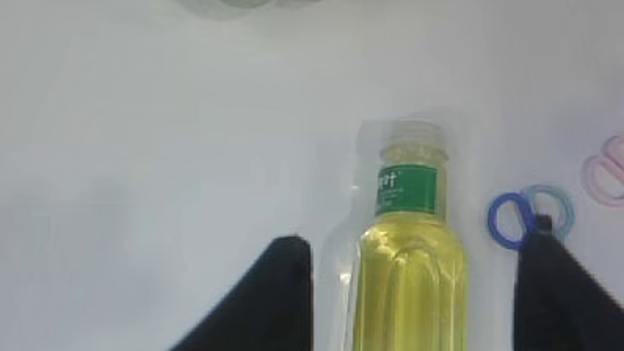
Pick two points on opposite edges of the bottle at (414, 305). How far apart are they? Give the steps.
True size ~ 5.9 cm
Endpoints: (352, 302), (465, 308)
Size in the image = sqrt((465 - 352)**2 + (308 - 302)**2) = 113 px
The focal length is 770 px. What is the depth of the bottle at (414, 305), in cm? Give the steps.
Distance from the camera = focal length * true size / size in the image = 770 * 5.9 / 113 = 40.2 cm
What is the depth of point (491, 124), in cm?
50.2
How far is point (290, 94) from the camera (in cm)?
49.8
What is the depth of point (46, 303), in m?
0.43
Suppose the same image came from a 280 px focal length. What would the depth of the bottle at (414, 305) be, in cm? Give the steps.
Distance from the camera = focal length * true size / size in the image = 280 * 5.9 / 113 = 14.6 cm
